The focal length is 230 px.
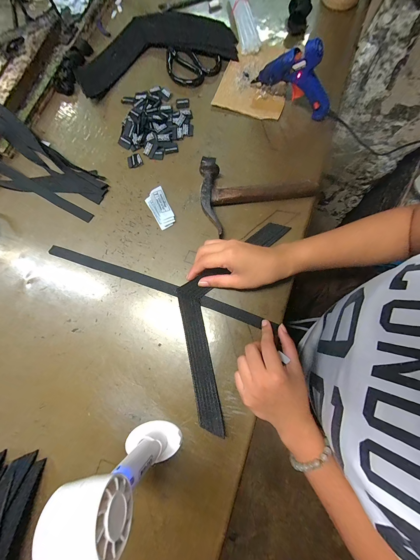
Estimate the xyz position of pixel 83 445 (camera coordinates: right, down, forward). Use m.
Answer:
(-0.170, 0.221, 0.303)

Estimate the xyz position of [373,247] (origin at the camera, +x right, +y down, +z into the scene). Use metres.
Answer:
(0.233, -0.046, 0.323)

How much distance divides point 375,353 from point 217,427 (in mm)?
208

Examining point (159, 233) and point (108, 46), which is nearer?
point (159, 233)

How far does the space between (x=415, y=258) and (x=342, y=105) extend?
472 mm

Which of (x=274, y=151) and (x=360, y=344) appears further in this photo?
(x=274, y=151)

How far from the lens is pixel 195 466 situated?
294 mm

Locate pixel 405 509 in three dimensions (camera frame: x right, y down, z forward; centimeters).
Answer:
(14.8, 17.4, 17.2)

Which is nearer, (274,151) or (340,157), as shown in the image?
(274,151)

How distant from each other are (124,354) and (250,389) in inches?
7.22

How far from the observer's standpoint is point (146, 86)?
1.455 ft

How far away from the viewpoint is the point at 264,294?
343mm

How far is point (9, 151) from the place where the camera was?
41.0 centimetres

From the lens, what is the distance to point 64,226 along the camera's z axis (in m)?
0.38

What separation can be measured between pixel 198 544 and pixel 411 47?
0.78 metres

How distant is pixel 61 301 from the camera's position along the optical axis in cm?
35.0

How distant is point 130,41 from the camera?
474 millimetres

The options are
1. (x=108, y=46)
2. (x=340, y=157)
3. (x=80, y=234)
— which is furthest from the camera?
(x=340, y=157)

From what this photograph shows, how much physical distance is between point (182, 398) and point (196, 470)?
88mm

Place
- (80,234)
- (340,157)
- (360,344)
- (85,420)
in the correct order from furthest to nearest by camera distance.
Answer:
(340,157), (80,234), (85,420), (360,344)

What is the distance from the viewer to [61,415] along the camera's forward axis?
31.3 cm

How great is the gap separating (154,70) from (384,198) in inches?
24.70

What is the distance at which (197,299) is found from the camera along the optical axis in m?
0.34
